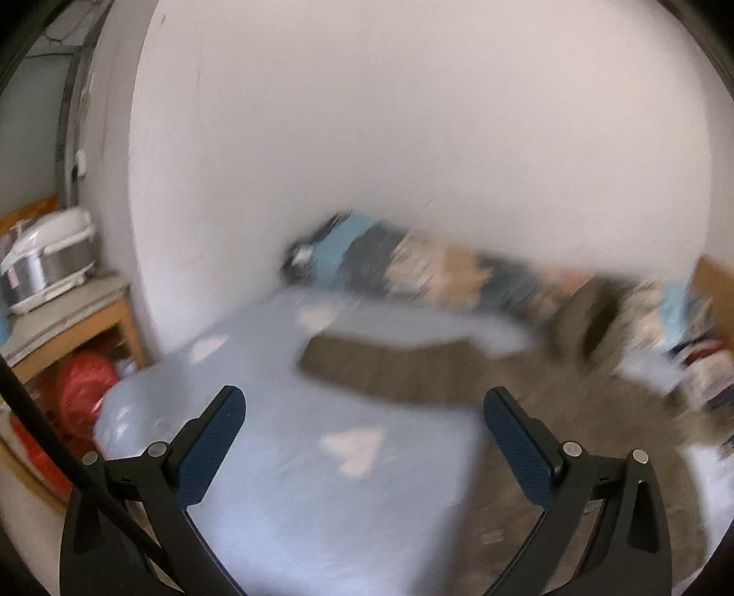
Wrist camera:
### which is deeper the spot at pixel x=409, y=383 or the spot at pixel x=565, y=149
The spot at pixel x=565, y=149.

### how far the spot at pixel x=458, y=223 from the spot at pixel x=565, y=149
63.2 centimeters.

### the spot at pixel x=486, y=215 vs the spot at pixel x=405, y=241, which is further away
The spot at pixel x=486, y=215.

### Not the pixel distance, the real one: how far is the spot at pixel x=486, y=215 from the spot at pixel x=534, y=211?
22.3 centimeters.

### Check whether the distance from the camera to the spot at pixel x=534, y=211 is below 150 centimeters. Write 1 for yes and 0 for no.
1

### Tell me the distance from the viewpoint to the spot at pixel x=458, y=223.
115.4 centimeters.

